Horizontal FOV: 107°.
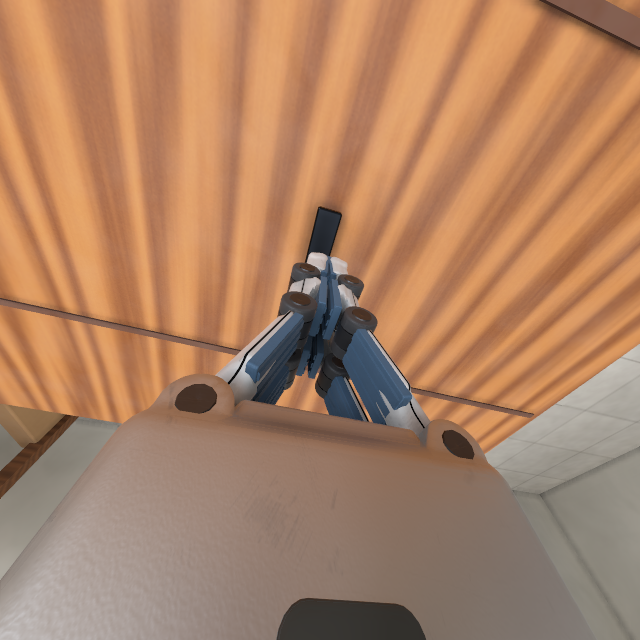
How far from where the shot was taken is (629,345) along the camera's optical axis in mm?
257

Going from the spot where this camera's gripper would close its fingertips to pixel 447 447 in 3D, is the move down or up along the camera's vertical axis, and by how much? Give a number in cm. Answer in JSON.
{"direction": "down", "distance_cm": 4.3}

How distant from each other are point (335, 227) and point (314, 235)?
18mm

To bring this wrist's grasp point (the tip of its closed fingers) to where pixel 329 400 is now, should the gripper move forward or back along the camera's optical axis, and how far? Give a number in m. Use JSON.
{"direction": "back", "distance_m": 0.038}

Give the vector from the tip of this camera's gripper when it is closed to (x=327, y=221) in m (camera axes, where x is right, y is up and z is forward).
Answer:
(0.007, 0.065, 0.036)

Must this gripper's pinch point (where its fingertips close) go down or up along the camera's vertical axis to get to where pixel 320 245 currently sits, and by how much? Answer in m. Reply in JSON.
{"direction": "up", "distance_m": 0.050}

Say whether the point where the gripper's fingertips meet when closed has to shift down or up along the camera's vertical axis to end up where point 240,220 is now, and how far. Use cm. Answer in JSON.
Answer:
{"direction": "up", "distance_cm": 7.0}

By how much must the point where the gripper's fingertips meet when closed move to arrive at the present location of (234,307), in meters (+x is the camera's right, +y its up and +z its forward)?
(-0.087, 0.000, 0.094)

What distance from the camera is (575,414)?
5.413 ft

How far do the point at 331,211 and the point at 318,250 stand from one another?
3.2cm

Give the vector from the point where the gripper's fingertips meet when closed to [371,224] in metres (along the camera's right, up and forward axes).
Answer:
(0.044, 0.066, 0.044)

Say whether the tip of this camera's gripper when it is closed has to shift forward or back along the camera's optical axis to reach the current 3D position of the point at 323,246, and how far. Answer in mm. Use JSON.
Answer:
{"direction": "forward", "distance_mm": 48}

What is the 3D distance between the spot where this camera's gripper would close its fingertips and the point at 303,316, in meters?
0.063

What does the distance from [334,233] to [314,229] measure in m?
0.016

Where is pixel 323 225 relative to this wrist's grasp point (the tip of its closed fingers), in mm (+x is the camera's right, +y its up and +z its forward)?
(4, 63, 38)

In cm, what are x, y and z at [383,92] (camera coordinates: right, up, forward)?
(4.0, 14.4, 14.8)

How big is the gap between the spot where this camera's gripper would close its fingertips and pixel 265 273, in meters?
0.093

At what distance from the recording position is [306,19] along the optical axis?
0.432 ft

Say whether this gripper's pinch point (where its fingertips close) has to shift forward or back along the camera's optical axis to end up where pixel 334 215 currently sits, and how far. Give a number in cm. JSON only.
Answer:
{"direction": "forward", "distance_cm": 3.4}

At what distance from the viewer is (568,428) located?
174.8 cm
